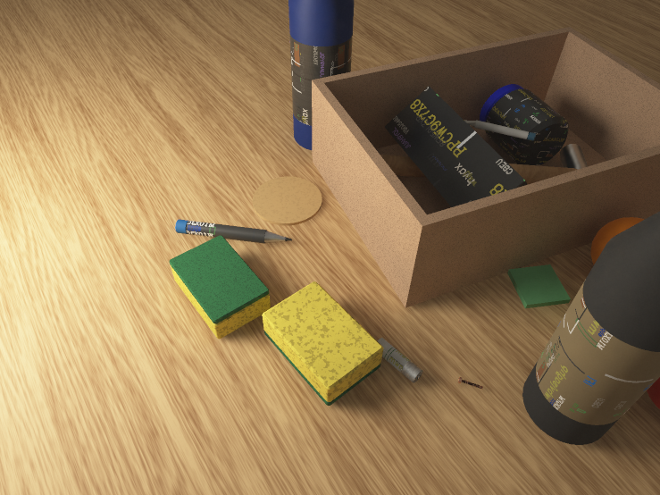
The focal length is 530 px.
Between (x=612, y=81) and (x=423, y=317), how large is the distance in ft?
1.34

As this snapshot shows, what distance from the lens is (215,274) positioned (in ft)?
1.75

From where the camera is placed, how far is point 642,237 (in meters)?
0.33

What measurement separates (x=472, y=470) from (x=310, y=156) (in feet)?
1.44

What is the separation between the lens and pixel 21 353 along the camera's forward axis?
1.659 ft

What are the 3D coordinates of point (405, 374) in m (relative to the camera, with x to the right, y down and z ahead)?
(0.069, 0.117, 0.489)

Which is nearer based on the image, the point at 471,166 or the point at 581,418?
the point at 581,418

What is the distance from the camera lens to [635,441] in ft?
1.50

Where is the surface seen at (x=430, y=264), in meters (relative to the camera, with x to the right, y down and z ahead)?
(0.097, 0.016, 0.510)

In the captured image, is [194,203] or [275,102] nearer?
[194,203]

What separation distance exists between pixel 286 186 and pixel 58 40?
56.6 centimetres

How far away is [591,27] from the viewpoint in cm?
99.3

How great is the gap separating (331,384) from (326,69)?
0.38 meters

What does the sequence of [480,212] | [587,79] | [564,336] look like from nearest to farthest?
[564,336]
[480,212]
[587,79]

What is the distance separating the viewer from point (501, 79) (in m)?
0.73

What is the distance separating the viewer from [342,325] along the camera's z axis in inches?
19.42

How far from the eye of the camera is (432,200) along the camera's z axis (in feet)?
2.15
